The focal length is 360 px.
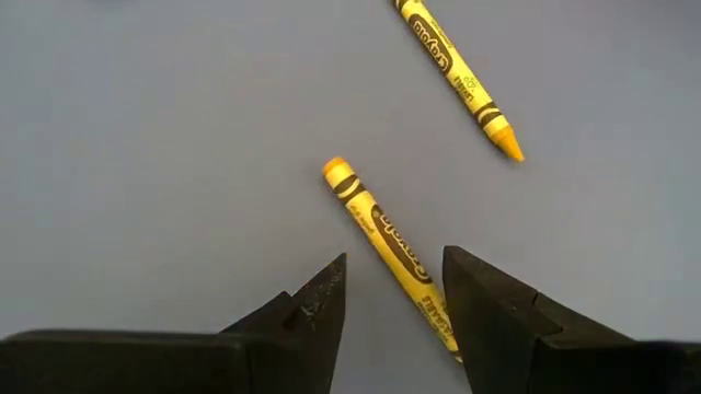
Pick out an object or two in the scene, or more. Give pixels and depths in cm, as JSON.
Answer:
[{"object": "yellow crayon", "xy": [389, 241], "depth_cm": 10.7}]

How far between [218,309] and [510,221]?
0.10m

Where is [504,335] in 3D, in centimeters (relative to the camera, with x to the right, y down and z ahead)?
(2.9, 2.6, 6.8)

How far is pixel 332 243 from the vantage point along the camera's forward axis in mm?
112

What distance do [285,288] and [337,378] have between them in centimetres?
2.9

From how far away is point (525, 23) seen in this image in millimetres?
160

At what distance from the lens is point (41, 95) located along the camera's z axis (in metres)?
0.11

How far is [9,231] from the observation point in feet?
0.32

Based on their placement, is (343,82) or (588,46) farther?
(588,46)

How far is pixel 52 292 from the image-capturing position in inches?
3.70

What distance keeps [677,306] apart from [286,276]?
0.14m

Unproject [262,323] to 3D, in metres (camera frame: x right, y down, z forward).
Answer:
(-0.016, 0.021, 0.061)

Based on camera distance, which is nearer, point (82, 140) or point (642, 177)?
point (82, 140)

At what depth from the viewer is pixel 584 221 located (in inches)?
5.20

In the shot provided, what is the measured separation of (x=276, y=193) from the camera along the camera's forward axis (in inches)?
4.48

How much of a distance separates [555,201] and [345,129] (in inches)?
3.27

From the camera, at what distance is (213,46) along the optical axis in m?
0.13

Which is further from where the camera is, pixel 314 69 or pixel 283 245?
pixel 314 69
